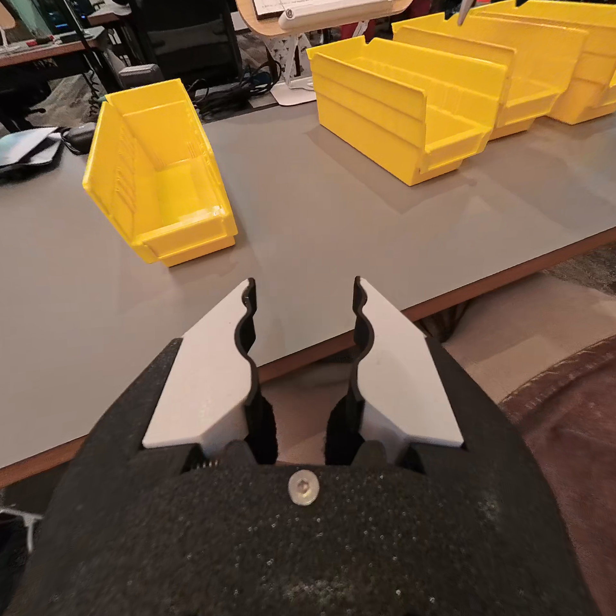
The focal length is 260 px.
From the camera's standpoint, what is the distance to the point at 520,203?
0.296 m

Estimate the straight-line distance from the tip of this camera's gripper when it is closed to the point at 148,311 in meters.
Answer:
0.191

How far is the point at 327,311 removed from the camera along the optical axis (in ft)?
0.773

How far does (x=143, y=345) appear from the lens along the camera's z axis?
0.233 metres

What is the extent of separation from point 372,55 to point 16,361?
0.613 meters

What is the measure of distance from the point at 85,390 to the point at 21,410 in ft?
0.166

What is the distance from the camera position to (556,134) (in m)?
0.375

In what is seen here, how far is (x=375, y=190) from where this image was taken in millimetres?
339

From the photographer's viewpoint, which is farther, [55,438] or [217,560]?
[55,438]

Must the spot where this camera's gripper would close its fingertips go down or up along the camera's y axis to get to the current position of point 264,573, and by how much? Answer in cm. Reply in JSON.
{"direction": "down", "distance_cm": 5.5}

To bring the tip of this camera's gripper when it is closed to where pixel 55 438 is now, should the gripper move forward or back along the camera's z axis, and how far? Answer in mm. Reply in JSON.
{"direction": "forward", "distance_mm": 40}

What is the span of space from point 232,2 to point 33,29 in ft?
14.001

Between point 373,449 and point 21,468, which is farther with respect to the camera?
point 21,468

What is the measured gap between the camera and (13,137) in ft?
1.707

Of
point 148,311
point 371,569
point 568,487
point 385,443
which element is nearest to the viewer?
point 371,569

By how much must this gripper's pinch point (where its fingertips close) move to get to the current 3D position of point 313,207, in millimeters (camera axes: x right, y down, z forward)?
(7, -115, 179)

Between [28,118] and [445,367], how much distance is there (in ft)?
14.825

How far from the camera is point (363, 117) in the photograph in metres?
0.352

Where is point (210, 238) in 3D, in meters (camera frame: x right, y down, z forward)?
(-0.101, -0.072, 0.268)

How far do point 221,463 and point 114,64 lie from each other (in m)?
3.068

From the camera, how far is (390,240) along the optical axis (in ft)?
0.923

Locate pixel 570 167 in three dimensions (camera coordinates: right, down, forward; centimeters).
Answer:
(33.0, -17.6, 32.5)

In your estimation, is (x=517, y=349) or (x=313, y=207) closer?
(x=517, y=349)

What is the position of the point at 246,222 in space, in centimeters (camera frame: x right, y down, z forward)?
(-7.8, -10.9, 32.8)

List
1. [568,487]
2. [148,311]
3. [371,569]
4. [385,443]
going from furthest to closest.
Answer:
[148,311] > [568,487] > [385,443] > [371,569]

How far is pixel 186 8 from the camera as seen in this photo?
50.91 inches

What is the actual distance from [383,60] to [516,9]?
0.311 m
